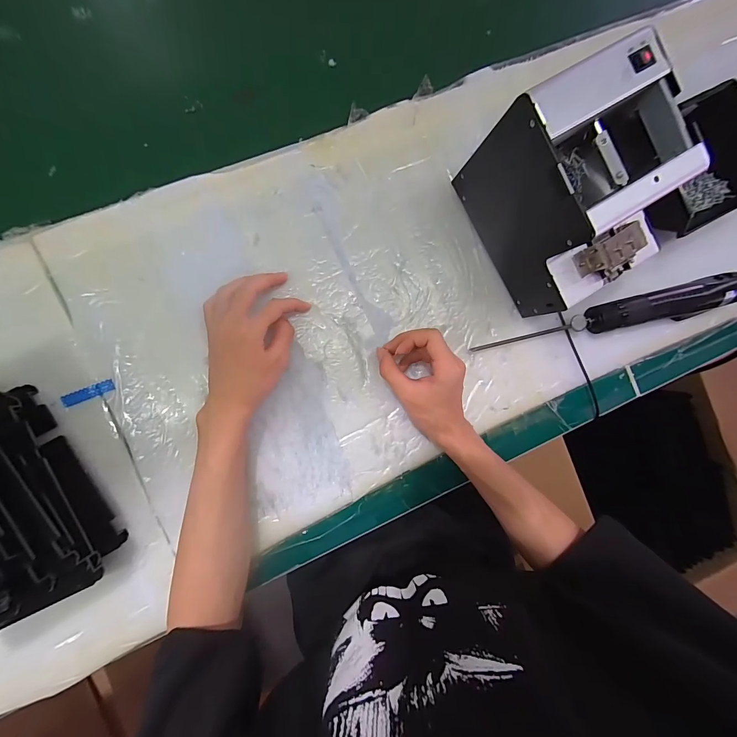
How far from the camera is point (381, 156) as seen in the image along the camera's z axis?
1.262 feet

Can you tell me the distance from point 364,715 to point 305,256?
39.7 centimetres

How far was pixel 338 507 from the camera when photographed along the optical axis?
38.1cm

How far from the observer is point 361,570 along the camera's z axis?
1.238 feet

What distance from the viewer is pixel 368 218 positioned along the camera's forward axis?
1.254ft

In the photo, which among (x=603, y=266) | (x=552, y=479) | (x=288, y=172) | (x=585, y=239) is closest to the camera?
(x=585, y=239)

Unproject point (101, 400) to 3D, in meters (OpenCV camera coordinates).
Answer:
(-0.272, 0.033, 0.345)

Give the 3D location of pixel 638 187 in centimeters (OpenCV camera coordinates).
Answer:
(21.7, -14.6, 27.3)

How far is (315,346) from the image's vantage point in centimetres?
37.7

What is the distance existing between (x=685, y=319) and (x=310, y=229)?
0.472 metres

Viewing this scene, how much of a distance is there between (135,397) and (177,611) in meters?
0.208

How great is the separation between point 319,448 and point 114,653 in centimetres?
28.8

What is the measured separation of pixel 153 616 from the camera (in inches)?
13.94

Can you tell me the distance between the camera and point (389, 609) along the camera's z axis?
1.043 ft

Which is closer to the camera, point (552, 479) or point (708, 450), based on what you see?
point (552, 479)

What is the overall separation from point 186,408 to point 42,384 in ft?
0.451

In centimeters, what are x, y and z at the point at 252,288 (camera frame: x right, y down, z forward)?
(-11.5, -7.9, 33.5)

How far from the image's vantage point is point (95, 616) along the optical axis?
1.131ft

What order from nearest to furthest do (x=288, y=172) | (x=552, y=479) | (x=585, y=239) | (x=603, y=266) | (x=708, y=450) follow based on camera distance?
1. (x=585, y=239)
2. (x=603, y=266)
3. (x=288, y=172)
4. (x=552, y=479)
5. (x=708, y=450)

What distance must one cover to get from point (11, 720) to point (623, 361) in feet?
3.242

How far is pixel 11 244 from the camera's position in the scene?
13.26 inches

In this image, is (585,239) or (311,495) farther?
(311,495)

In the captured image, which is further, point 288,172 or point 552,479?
point 552,479
